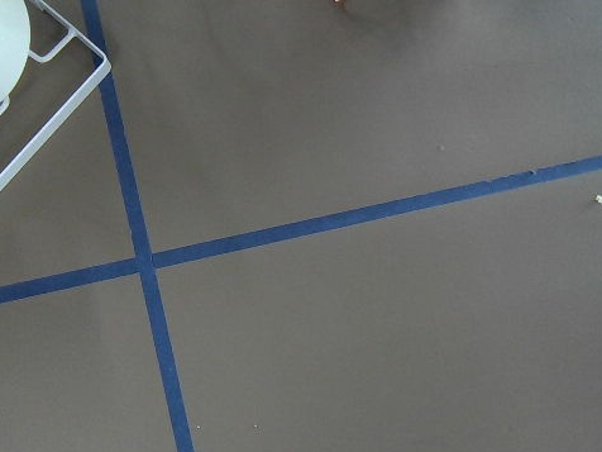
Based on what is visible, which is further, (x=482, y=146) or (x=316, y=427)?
(x=482, y=146)

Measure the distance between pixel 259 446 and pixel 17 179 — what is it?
229 millimetres

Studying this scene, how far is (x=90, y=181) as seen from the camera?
0.378 meters

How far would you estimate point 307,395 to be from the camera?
0.377 metres

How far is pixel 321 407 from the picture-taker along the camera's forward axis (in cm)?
37.7

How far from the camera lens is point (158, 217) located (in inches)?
14.97

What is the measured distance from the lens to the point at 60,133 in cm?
38.0

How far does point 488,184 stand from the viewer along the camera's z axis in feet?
1.326

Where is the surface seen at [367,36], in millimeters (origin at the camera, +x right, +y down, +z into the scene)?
(45, -130, 407)

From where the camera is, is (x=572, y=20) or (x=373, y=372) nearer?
(x=373, y=372)

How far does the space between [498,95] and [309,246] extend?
170 millimetres

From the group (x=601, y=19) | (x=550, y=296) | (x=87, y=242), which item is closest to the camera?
(x=87, y=242)

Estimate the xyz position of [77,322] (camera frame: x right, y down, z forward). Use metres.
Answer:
(-0.140, 0.060, 0.368)

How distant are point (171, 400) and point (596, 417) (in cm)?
28.4

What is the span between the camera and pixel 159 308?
374 mm

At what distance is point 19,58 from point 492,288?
31.2cm

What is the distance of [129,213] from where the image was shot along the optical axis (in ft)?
1.242

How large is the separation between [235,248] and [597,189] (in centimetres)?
25.5

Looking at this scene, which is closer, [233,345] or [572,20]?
[233,345]

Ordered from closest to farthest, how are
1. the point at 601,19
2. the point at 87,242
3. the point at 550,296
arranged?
the point at 87,242
the point at 550,296
the point at 601,19

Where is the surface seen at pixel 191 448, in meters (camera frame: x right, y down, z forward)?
(-0.069, 0.140, 0.366)

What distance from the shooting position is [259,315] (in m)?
0.380

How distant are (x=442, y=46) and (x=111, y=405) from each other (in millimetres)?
324
